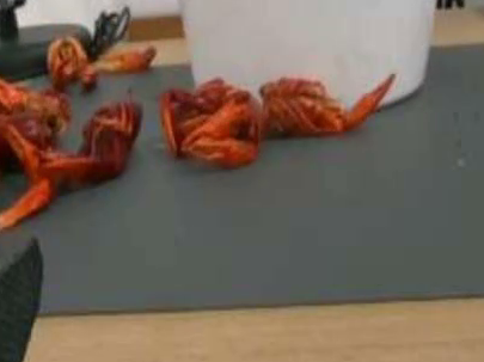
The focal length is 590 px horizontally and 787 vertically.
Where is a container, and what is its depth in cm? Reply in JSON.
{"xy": [334, 4], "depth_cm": 37.1}
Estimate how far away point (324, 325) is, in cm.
21.3
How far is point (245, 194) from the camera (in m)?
0.311
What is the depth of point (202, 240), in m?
0.271
